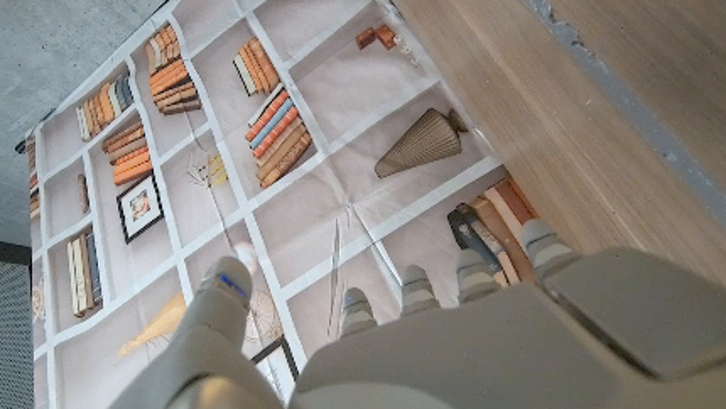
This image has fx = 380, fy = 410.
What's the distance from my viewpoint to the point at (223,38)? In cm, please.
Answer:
74.7
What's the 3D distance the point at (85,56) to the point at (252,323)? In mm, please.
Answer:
921
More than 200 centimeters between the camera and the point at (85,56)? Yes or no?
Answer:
no
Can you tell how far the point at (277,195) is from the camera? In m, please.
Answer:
0.584
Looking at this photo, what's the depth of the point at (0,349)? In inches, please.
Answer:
46.7
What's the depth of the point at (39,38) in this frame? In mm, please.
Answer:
892
